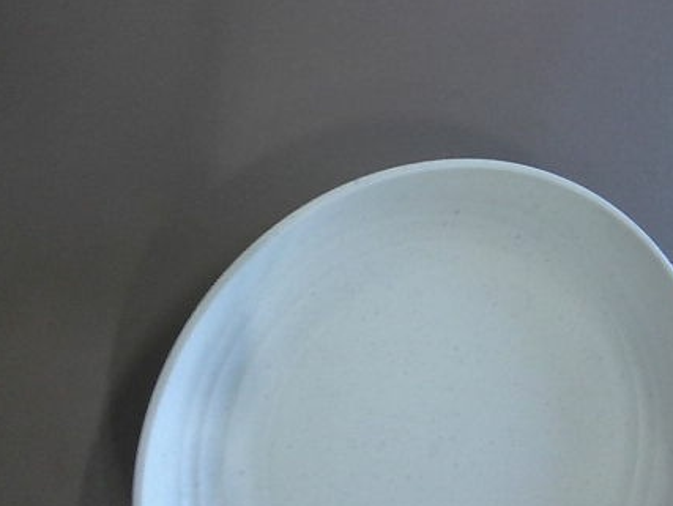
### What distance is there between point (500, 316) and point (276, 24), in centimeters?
12.5 cm.

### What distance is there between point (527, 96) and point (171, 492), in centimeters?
17.9 cm.

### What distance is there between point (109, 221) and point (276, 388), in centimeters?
7.4 cm.

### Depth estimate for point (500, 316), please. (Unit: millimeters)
256 mm.

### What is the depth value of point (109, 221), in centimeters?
22.9 cm.

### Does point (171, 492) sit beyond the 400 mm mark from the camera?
No.

